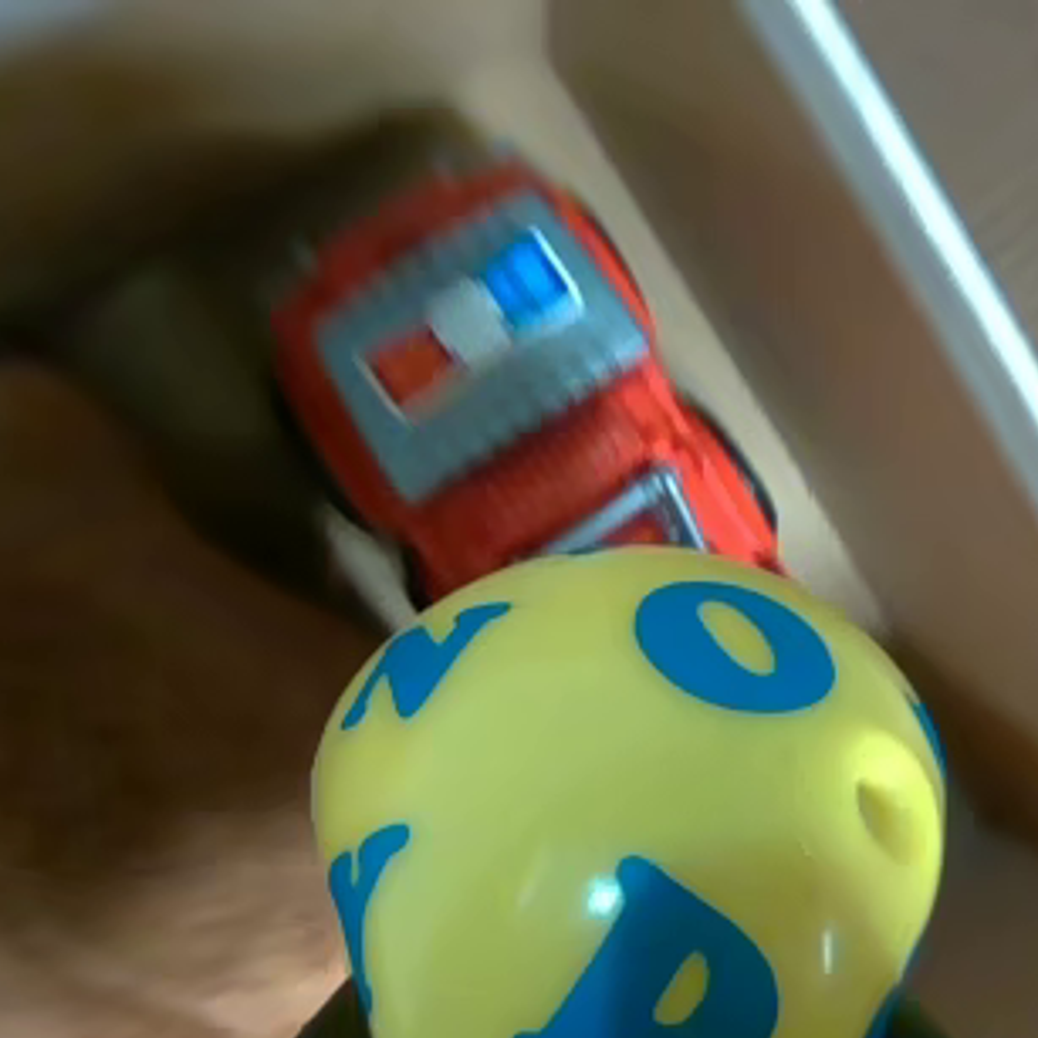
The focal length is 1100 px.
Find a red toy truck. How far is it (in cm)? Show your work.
Pixel: (508, 437)
Endpoints: (358, 520), (650, 342)
Size in the image = √((650 − 358)² + (520 − 342)²) = 342 px
Actual size ≈ 4.8 cm
Distance from the camera = focal length × actual size ÷ size in the image = 1100 × 4.8 ÷ 342 = 15.4 cm
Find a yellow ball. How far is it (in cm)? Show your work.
Pixel: (630, 759)
Endpoints: (333, 885), (935, 878)
Size in the image = √((935 − 333)² + (885 − 878)²) = 602 px
Actual size ≈ 4.1 cm
Distance from the camera = focal length × actual size ÷ size in the image = 1100 × 4.1 ÷ 602 = 7.5 cm
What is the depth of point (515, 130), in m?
0.209
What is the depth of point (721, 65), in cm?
13.6
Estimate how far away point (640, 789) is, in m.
0.069
